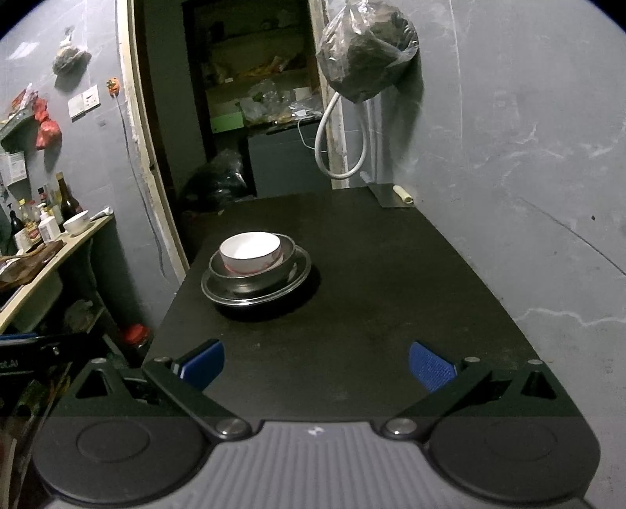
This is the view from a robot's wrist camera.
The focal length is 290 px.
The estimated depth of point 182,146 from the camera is 1.82 m.
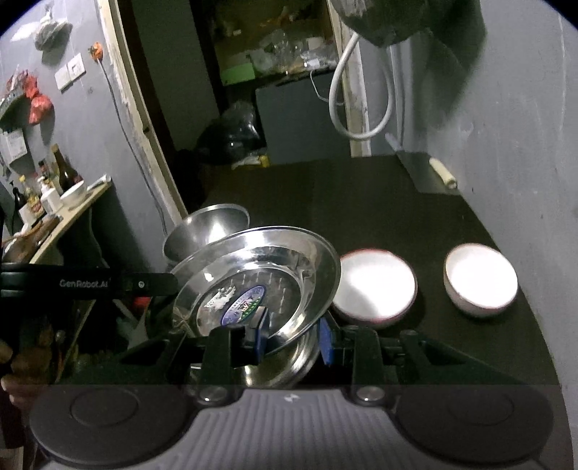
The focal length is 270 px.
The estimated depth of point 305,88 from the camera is 0.99 m.
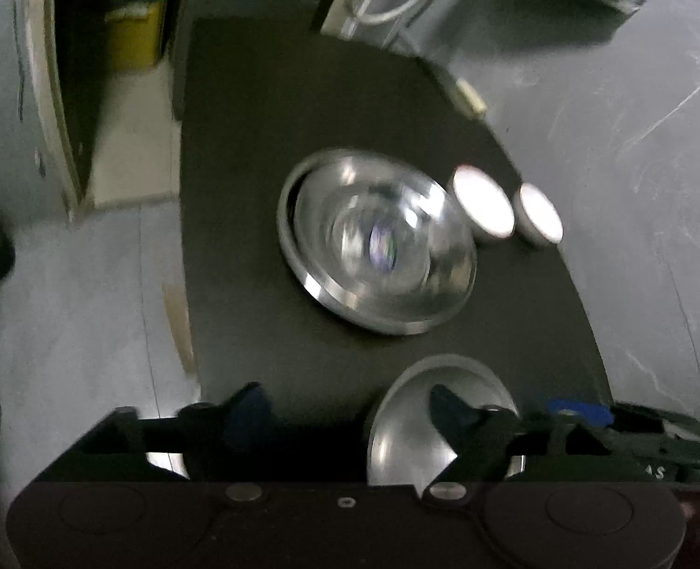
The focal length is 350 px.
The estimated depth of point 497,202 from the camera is 0.35 m.
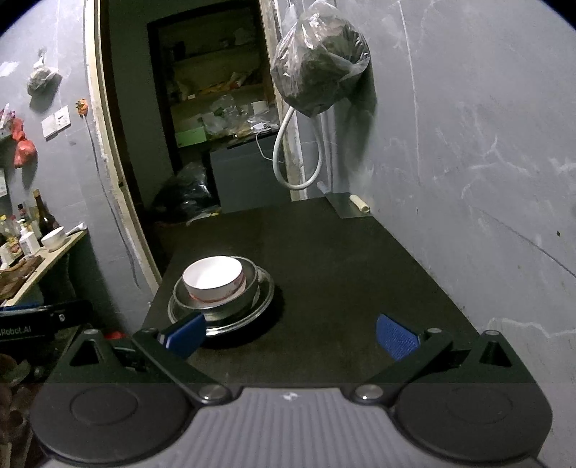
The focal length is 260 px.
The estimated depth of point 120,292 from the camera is 1.10 m.
